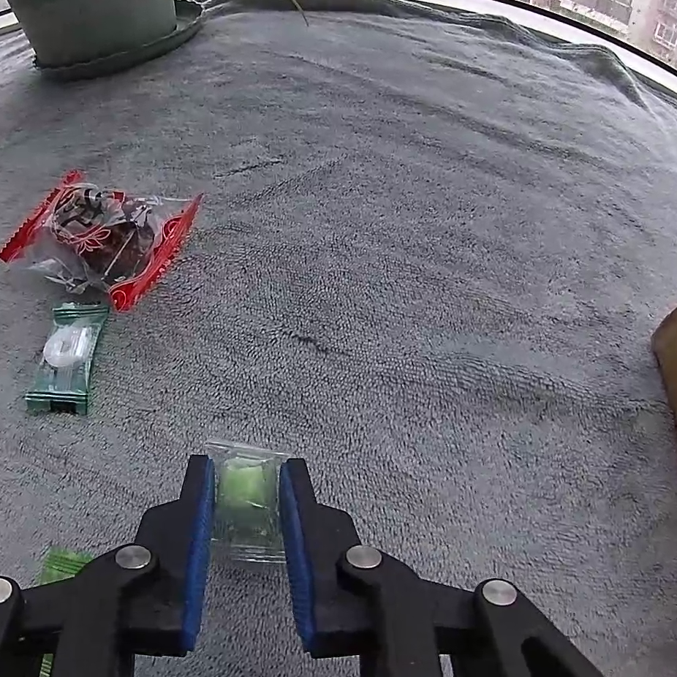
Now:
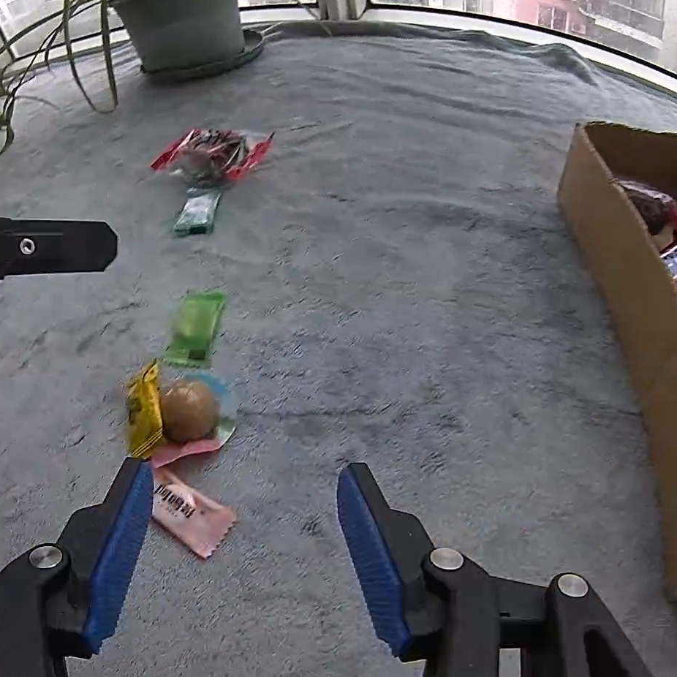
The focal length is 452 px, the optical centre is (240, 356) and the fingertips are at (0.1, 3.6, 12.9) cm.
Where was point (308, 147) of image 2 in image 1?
[261, 215]
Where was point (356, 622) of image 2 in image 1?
out of view
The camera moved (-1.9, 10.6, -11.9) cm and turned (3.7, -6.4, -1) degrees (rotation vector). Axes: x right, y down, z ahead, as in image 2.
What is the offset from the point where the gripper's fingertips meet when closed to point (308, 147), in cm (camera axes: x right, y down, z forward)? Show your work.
In image 1: (261, 215)
Lens distortion: too large to triangulate
Depth ≈ 30.8 cm
Right of the camera ≈ 5.1 cm
Down from the camera ≈ -15.6 cm
Offset = (right, down, depth) - fingertips = (5.1, -15.6, 30.8) - (0.1, 3.6, 12.9) = (5.0, -19.2, 17.9) cm
If I closed now, would that point be between the fingertips? no
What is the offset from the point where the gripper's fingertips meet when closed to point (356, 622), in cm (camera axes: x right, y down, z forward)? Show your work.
In image 1: out of view, so can't triangulate
Depth ≈ 14.5 cm
Right of the camera ≈ 4.4 cm
Down from the camera ≈ 10.0 cm
Offset = (right, down, depth) - fingertips = (4.4, 10.0, 14.5) - (0.1, 3.6, 12.9) = (4.3, 6.4, 1.6) cm
If I closed now, would that point be between the fingertips? no
